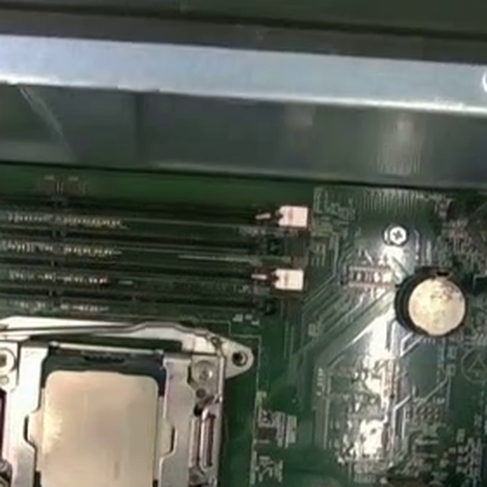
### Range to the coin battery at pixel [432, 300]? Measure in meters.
About 0.239 meters from the camera.

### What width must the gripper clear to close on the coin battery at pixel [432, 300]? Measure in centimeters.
2.4 centimeters wide.

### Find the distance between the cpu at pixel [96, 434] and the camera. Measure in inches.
Approximately 9.3 inches.

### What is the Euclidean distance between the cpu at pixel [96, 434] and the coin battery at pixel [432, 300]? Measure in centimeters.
roughly 12.6 centimeters

